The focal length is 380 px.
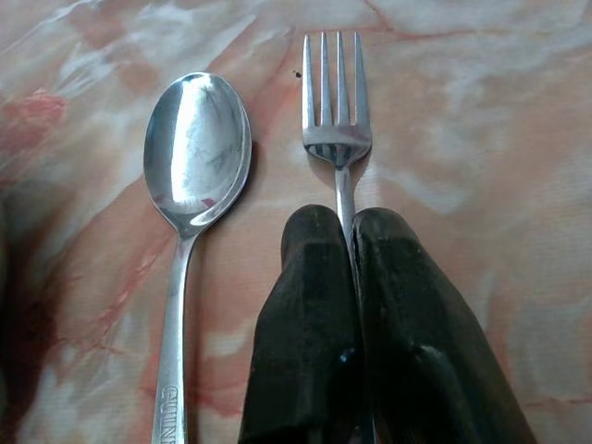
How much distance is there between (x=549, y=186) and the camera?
0.10 m

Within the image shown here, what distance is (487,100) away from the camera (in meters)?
0.12

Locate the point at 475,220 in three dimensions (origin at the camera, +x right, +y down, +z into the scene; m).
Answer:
(0.049, 0.001, 0.101)

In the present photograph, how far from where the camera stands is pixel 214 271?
111 millimetres

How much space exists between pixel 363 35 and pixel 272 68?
39mm

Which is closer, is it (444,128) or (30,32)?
(444,128)

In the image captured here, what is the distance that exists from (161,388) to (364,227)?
0.213 ft

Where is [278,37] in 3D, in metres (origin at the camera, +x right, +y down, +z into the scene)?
(-0.007, -0.077, 0.162)

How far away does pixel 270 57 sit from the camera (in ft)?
0.51

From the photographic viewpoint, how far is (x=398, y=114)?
12.5 centimetres

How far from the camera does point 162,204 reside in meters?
0.12

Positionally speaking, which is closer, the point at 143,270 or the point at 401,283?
the point at 401,283

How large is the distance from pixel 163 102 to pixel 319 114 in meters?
0.05

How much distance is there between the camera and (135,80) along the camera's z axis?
0.17 meters

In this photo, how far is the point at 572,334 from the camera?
8.3 centimetres

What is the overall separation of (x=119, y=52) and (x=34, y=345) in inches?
5.63

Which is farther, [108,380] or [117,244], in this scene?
[117,244]

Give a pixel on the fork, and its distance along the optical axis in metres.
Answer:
[338,141], 0.119 metres
